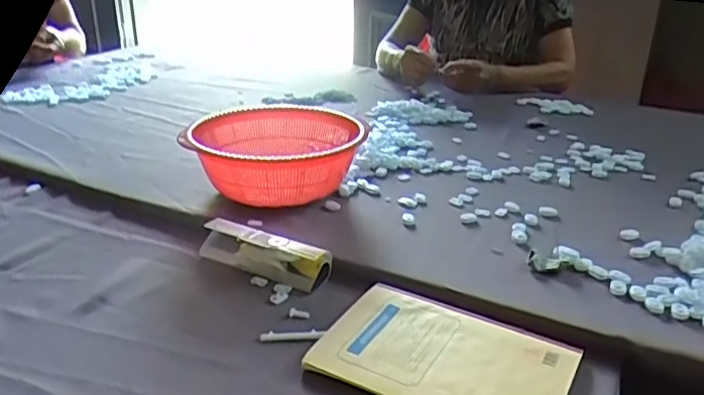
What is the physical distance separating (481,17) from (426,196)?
0.788 metres

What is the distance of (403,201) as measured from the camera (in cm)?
82.6

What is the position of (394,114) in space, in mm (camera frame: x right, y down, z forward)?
(87, -168, 1225)

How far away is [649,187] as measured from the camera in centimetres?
92.4

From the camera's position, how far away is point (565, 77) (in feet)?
4.929

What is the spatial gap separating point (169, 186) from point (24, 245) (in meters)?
0.206

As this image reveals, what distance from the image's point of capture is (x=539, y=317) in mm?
585

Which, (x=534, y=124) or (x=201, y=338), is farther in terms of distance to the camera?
(x=534, y=124)

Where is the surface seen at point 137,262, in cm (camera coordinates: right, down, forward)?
(-24.7, 7.5, 69.8)

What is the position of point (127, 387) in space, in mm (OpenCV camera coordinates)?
(-190, 161, 513)

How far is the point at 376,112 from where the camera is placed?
1.268 meters

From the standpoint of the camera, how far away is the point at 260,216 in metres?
0.783

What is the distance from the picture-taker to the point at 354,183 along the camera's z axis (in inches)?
34.47

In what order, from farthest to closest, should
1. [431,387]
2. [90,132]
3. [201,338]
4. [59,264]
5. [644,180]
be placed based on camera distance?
[90,132], [644,180], [59,264], [201,338], [431,387]

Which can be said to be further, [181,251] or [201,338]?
[181,251]

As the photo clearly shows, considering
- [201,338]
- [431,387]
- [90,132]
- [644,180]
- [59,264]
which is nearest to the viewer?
[431,387]

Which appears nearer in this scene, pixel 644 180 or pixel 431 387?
pixel 431 387

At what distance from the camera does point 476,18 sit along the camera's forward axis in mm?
1489

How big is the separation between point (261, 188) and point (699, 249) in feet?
1.698

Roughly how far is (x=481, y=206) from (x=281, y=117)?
0.330 meters

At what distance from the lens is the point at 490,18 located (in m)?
1.488

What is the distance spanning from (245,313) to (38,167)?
518mm

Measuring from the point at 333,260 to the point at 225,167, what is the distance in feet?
0.623
